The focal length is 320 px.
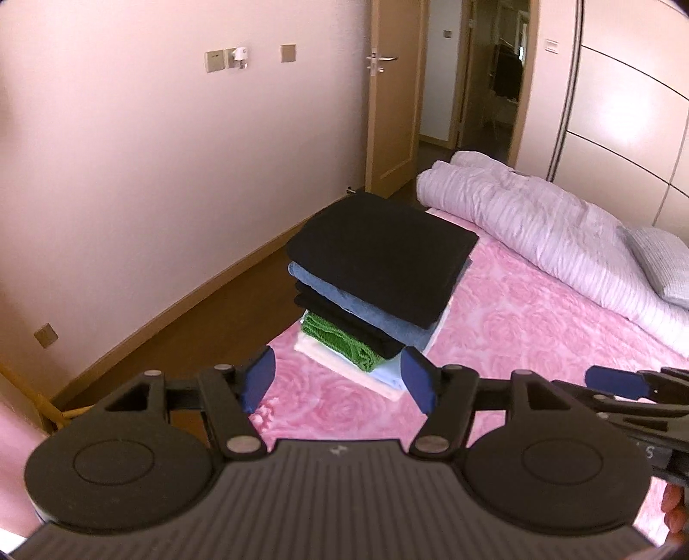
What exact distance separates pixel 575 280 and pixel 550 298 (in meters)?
0.112

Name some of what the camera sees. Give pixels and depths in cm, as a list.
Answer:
- bed [538, 336]: 70.3 cm

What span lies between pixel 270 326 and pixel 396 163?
1.457 metres

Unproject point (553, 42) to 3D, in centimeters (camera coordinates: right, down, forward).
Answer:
(140.8, -153.8, 132.0)

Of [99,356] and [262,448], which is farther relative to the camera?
[99,356]

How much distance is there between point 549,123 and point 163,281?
8.139 feet

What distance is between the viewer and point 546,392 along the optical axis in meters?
0.075

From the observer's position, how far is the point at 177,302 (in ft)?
4.561

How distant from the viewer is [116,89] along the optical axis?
2.467 feet

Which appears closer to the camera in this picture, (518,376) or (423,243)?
(518,376)

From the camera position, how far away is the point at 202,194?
1.272m

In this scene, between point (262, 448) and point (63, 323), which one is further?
point (63, 323)

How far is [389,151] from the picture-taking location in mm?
2003

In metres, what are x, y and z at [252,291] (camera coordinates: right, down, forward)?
(-0.422, 0.073, 1.559)

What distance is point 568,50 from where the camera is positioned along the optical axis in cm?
128.1

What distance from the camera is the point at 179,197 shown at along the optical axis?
1191 mm

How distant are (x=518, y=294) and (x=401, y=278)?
0.568 m

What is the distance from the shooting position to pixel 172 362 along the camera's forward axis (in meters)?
1.240
